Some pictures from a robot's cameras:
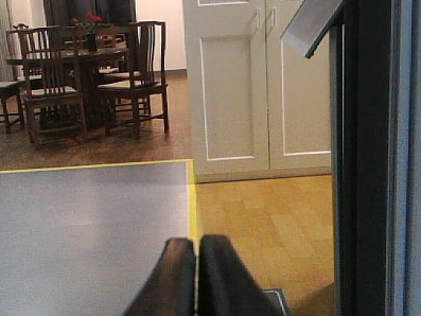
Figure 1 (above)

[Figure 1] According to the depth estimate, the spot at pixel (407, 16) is 0.512 metres from the camera.
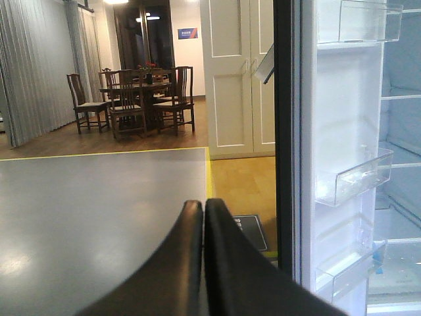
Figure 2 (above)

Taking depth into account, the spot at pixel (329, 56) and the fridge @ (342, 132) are 0.211 metres apart.
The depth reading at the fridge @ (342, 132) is 0.889 metres.
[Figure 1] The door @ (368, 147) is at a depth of 0.567 metres.
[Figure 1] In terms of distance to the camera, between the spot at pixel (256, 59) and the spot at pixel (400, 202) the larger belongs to the spot at pixel (256, 59).
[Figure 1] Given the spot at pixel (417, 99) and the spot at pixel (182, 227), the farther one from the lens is the spot at pixel (182, 227).
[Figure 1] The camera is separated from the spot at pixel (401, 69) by 0.526 metres.
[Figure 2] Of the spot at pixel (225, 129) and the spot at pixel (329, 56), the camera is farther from the spot at pixel (225, 129).
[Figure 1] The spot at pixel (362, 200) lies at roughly 0.586 metres from the camera.
